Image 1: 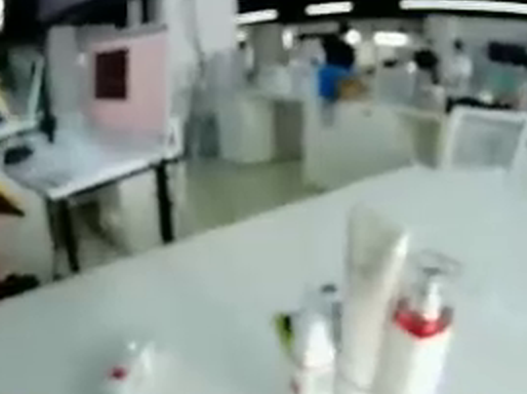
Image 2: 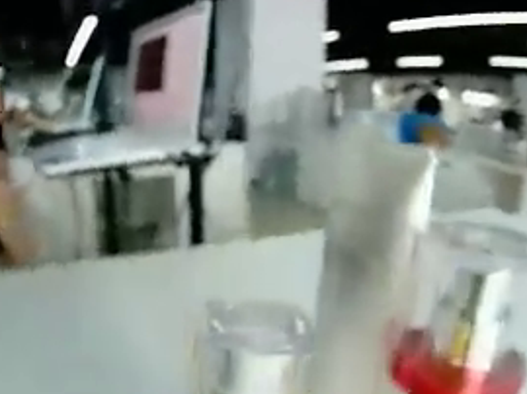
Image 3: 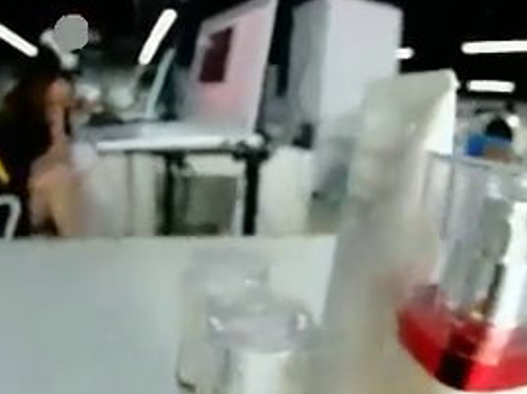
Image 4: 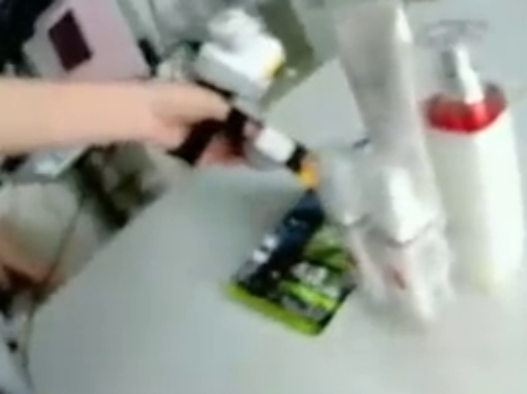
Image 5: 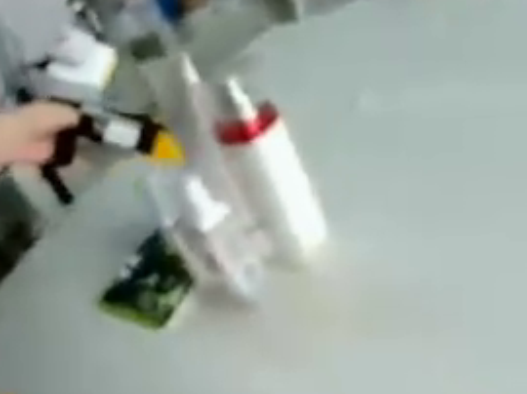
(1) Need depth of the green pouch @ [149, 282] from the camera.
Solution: 0.38 m
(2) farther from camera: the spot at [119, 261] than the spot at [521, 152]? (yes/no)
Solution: yes
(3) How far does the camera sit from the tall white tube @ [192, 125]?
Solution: 0.29 m
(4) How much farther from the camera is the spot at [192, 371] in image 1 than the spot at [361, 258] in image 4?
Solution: 0.15 m
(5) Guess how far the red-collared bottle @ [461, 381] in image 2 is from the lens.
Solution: 0.10 m
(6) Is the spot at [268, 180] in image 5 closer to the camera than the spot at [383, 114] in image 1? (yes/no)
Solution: yes
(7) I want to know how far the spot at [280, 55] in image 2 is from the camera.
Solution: 4.34 m
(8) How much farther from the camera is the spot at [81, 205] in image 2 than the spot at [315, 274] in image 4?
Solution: 1.32 m
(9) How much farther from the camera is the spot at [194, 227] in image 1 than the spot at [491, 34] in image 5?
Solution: 2.09 m
